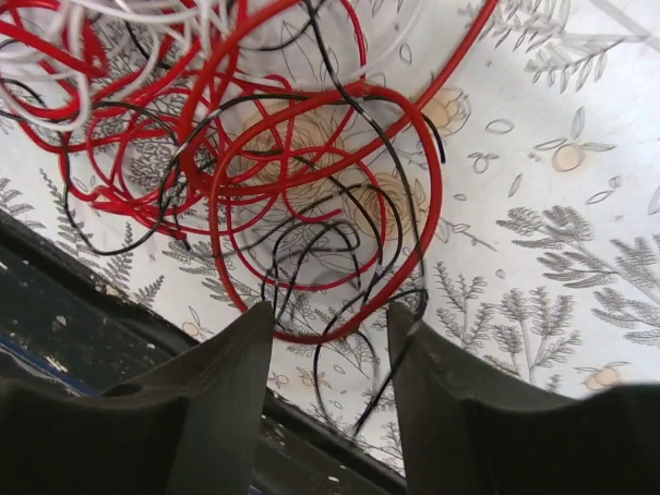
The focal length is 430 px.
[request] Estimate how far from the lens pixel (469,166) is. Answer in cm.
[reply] around 15.2 cm
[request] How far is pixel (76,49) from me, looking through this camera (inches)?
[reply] around 5.8 in
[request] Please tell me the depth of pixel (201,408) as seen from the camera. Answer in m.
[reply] around 0.069 m
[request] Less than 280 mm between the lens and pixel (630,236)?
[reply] yes
